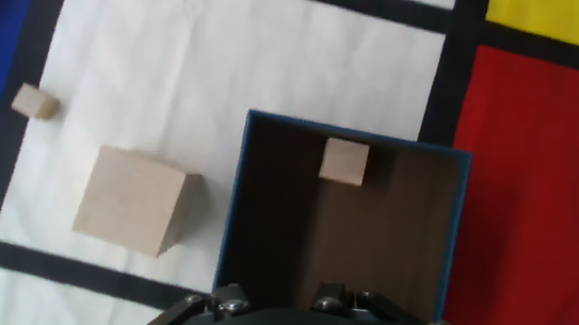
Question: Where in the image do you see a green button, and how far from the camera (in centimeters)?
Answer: I can't tell, because I don't see any green button.

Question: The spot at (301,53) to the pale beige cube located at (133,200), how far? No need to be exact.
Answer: Just about 17 cm.

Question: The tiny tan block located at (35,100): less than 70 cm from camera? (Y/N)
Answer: Y

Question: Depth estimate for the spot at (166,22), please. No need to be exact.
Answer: Close to 37 cm.

